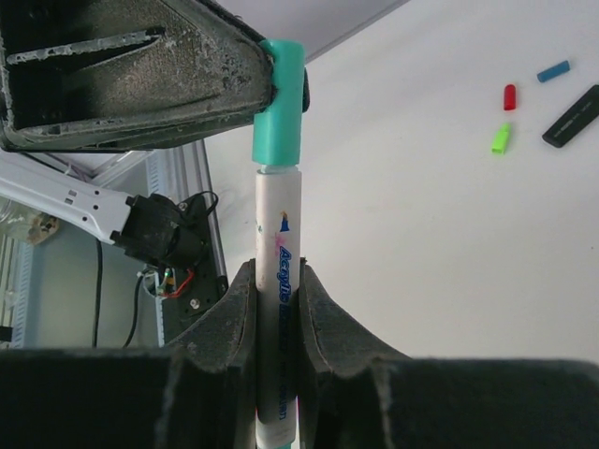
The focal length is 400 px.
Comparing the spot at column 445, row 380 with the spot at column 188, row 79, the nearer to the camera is the spot at column 445, row 380.
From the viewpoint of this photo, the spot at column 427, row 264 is 46.2 centimetres away.
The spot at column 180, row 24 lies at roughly 9.9 centimetres from the camera.
